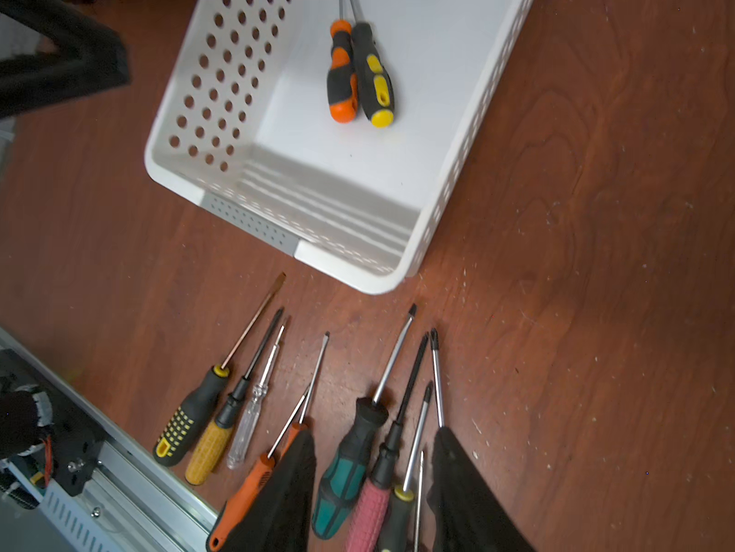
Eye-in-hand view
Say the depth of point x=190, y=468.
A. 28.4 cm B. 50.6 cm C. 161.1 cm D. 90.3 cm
A
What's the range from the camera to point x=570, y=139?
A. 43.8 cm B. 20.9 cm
B
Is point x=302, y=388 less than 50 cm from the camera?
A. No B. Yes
B
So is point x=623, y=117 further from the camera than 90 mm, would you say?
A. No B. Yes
B
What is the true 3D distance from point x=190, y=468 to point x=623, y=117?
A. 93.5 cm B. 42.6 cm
B
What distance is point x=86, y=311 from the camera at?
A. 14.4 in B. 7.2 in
A
